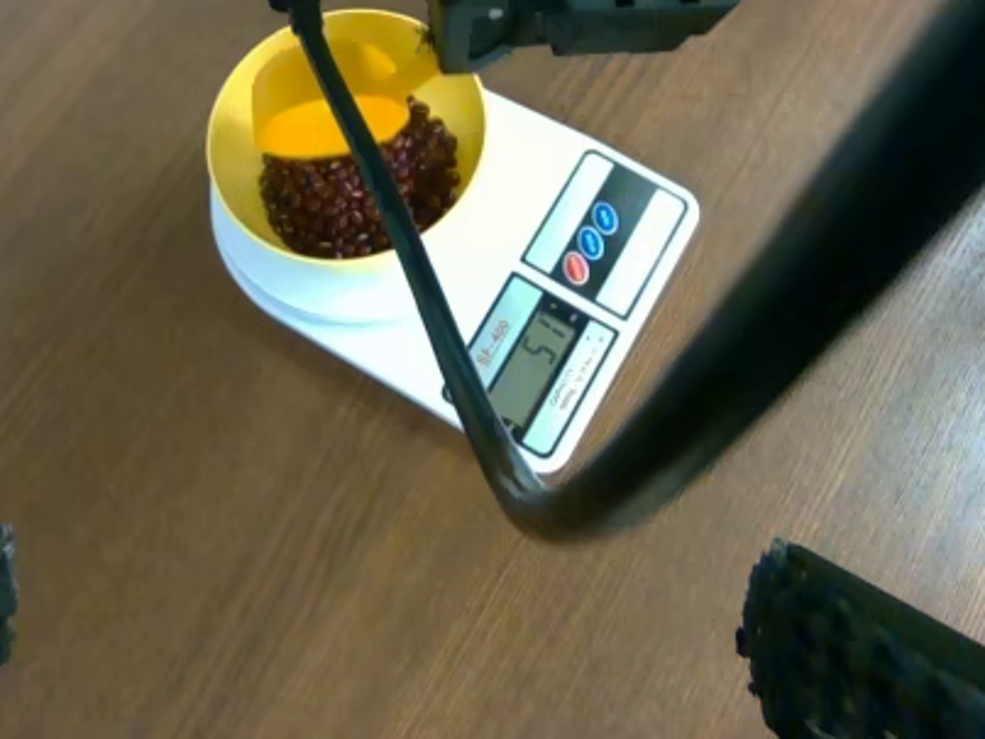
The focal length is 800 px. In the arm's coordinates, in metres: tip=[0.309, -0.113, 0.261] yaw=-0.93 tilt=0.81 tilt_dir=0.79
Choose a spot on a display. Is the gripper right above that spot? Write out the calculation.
Display: at (541, 351)
Spot straight below the gripper: (483, 585)
Gap right in the image ≈ 0.029 m
Gap up in the image ≈ 0.101 m
Image right, in the arm's axes = (cos(yaw), sin(yaw)) = (cos(-0.93), sin(-0.93)) = (0.598, -0.802)
Image up, in the arm's axes = (-sin(yaw), cos(yaw)) = (0.802, 0.598)
Move = gap right × image right + gap up × image up = 0.029 × (0.598, -0.802) + 0.101 × (0.802, 0.598) = (0.098, 0.037) m
Goal = tip + move = (0.309, -0.113) + (0.098, 0.037) = (0.407, -0.076) m
Distance to move = √(0.098² + 0.037²) = 0.105 m
Lined up (within 0.02 m)? 0.105 ≥ 0.02, so no
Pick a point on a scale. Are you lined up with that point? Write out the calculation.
Scale: at (556, 248)
Spot straight below the gripper: (483, 585)
Gap right in the image ≈ 0.038 m
Gap up in the image ≈ 0.148 m
Image right, in the arm's axes = (cos(yaw), sin(yaw)) = (cos(-0.93), sin(-0.93)) = (0.598, -0.802)
Image up, in the arm's axes = (-sin(yaw), cos(yaw)) = (0.802, 0.598)
Move = gap right × image right + gap up × image up = 0.038 × (0.598, -0.802) + 0.148 × (0.802, 0.598) = (0.141, 0.058) m
Goal = tip + move = (0.309, -0.113) + (0.141, 0.058) = (0.450, -0.055) m
Distance to move = √(0.141² + 0.058²) = 0.152 m
Lined up (within 0.02 m)? 0.152 ≥ 0.02, so no
